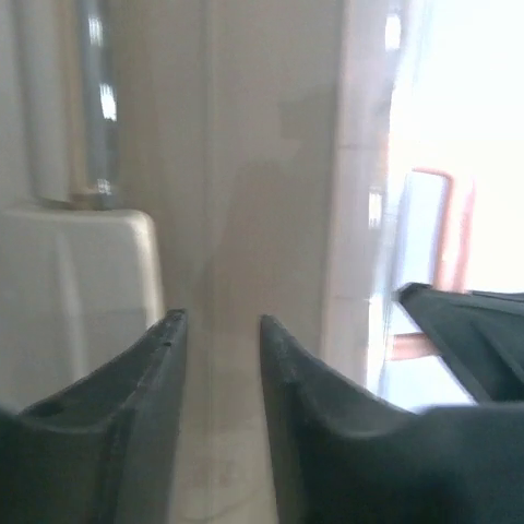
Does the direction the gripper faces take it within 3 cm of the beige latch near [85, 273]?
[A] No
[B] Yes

A

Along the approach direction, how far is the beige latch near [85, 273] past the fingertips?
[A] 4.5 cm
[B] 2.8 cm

B

